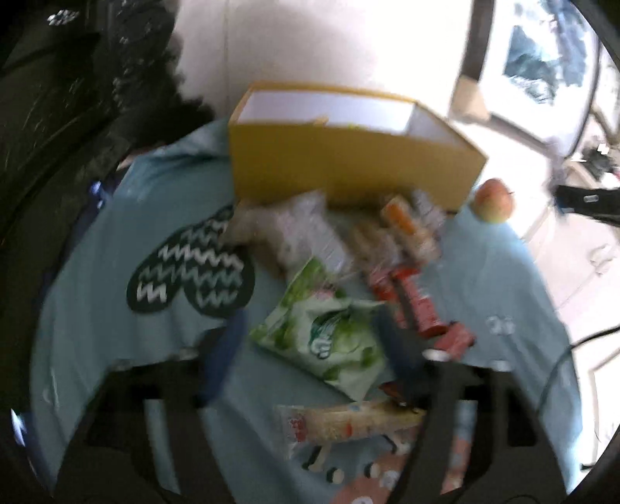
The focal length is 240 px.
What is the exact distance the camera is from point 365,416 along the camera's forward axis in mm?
131

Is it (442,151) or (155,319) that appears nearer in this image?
(155,319)

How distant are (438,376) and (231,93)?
486mm

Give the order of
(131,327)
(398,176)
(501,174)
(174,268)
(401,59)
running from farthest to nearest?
(501,174)
(401,59)
(398,176)
(174,268)
(131,327)

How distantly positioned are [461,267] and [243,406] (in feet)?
0.944

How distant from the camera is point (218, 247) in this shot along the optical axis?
9.72 inches

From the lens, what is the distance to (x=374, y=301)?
0.221 metres

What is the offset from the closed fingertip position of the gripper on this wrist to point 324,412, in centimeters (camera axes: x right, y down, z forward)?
(1.1, 8.2, 0.8)

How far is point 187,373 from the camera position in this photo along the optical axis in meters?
0.063

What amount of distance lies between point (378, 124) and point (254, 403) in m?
0.483

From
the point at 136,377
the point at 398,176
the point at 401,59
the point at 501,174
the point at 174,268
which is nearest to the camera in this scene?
the point at 136,377

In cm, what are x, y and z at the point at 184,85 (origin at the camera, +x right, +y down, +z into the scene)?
(-23.7, -30.7, 33.0)

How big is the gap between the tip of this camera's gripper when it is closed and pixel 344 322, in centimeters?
5.4

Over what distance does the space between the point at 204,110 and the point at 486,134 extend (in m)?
0.656

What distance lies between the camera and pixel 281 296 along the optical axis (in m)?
0.218

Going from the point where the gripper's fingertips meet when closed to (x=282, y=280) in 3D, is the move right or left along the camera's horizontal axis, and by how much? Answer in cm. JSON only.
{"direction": "left", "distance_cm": 2.6}

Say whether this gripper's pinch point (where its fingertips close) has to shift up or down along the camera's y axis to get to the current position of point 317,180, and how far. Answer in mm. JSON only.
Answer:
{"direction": "up", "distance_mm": 109}

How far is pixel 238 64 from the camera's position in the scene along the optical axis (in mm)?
321

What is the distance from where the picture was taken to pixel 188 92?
1.124 ft

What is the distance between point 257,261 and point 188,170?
8.56 inches

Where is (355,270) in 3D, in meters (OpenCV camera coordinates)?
(0.046, 0.022, 0.234)

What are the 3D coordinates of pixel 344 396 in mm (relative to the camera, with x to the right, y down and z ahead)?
(28, 118, 161)

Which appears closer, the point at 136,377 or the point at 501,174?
the point at 136,377

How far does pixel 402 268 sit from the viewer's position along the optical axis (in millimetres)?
229

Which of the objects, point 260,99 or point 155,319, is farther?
point 260,99

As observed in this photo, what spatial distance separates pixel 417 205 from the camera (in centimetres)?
25.4

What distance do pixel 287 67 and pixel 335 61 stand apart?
0.290 feet
